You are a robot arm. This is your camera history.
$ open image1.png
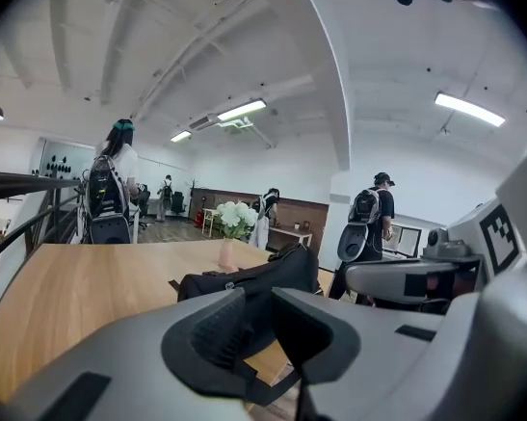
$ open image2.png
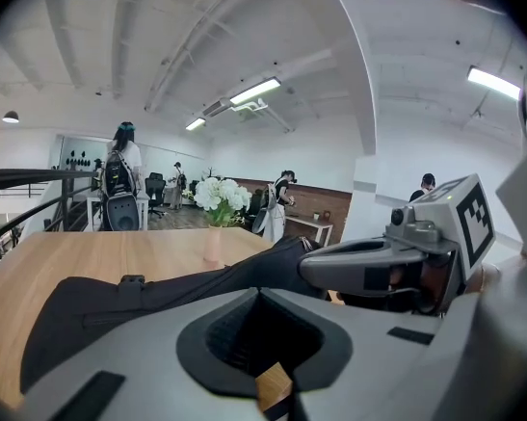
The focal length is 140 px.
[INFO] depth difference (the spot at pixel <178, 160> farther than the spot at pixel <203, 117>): 1.16 metres.
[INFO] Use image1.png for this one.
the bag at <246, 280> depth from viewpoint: 0.22 metres.
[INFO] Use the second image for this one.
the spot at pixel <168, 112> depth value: 4.12 metres.
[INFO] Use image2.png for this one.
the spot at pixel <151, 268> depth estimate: 0.34 metres.
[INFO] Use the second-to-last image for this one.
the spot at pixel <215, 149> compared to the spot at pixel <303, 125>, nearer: The spot at pixel <303, 125>.
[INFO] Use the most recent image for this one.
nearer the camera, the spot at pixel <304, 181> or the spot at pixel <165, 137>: The spot at pixel <304, 181>.
